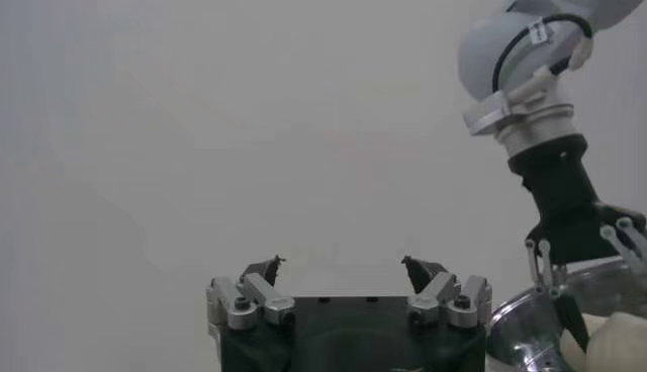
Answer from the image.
### Which sits closer to the camera, the point at <490, 335> or the point at <253, 201>, in this frame?
The point at <490, 335>.

### Depth comparison between the point at <584, 71> and the point at <212, 19>: which is farther?
The point at <584, 71>.

### Taking depth into account, what's the distance between the point at <212, 19> and the point at <490, 335>?
69 cm.

### Please determine how far apart the point at <268, 14> and the point at <428, 17> are.
33 cm.

### How far back from the lens is the point at <428, 17>?
69 cm.

### What is the depth value of the point at <268, 14>?
64 cm.

### Is the separation between the point at <16, 71> and the camera under 27 cm? Write 1 for yes and 0 for no.
0

